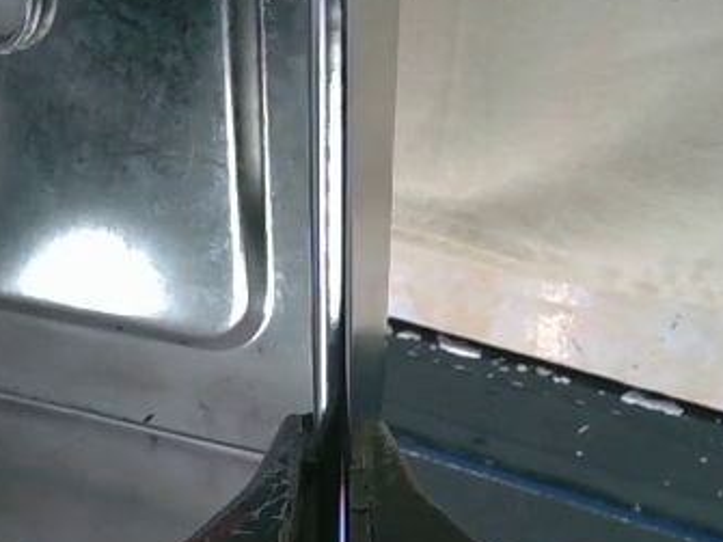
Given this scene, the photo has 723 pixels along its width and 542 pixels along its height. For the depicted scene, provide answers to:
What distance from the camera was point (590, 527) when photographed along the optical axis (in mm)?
315

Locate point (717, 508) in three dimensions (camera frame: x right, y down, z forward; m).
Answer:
(0.122, 0.082, 0.285)

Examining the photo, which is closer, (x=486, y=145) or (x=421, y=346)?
(x=486, y=145)

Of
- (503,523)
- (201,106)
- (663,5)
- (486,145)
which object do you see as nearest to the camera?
(201,106)

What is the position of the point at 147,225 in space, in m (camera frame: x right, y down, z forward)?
(-0.042, -0.009, 0.169)

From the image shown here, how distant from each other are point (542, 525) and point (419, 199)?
6.20 inches

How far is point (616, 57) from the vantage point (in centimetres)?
18.9

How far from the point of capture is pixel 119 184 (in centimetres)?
16.7

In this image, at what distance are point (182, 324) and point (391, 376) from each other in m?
0.143

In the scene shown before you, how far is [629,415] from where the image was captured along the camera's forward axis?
27.2 cm

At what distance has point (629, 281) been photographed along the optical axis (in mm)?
233

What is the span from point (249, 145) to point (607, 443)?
186 mm

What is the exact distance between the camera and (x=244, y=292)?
6.64 inches

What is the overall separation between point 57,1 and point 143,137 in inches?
1.11

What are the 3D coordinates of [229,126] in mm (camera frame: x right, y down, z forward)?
(-24, -26, 155)

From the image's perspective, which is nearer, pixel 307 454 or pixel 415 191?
pixel 307 454

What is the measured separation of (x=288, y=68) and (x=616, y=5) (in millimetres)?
78

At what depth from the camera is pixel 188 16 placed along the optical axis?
149 mm

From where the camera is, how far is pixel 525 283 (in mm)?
251

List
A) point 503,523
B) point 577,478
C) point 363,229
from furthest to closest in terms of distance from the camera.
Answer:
point 503,523, point 577,478, point 363,229

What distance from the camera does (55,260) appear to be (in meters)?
0.180

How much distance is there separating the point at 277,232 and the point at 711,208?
110mm

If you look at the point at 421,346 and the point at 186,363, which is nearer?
the point at 186,363
